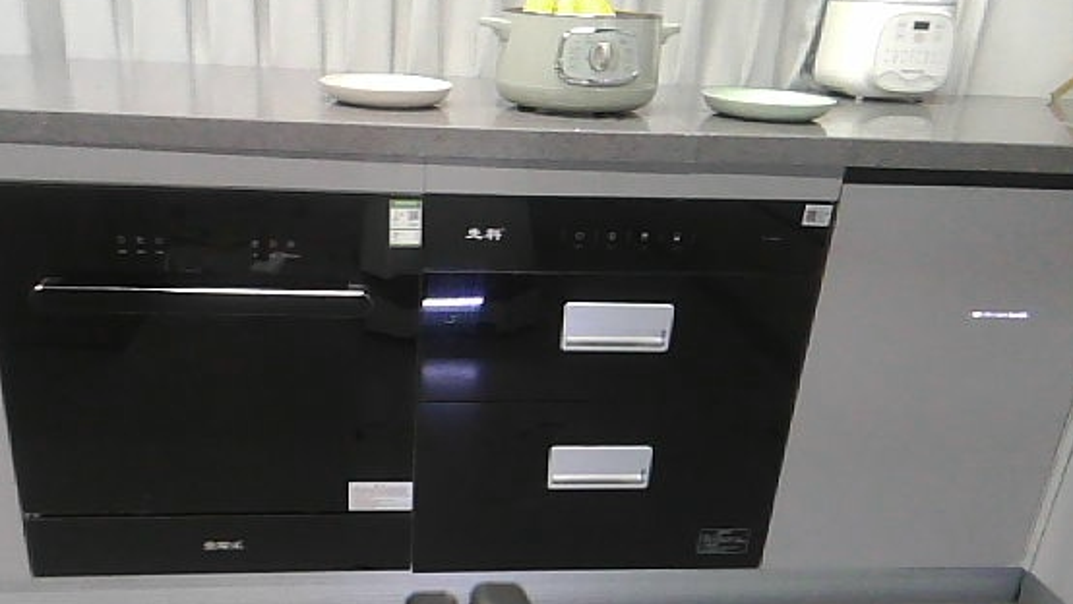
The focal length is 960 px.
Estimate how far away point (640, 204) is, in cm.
133.0
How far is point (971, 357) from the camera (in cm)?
147.7
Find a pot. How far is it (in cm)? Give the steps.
Location: (560, 62)
Endpoints: (499, 58), (658, 64)
Size in pixels = √((658 − 499)² + (64 − 58)²) = 159 px
True size ≈ 22.8 cm
Distance = focal length × true size ÷ size in pixels = 960 × 22.8 ÷ 159 = 137.7 cm
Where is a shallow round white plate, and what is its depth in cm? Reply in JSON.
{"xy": [727, 101], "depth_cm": 141.8}
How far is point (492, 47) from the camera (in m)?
1.82
